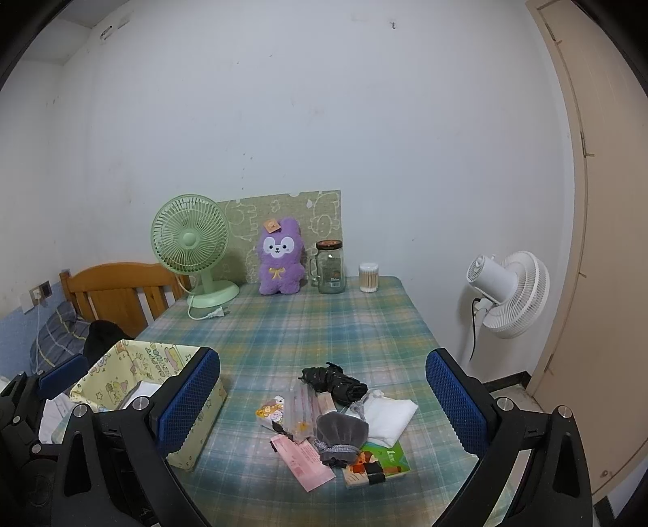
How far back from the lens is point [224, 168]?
68.2cm, roughly.

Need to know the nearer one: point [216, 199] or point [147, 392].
Going with point [147, 392].

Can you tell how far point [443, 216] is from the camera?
Approximately 72.2cm.

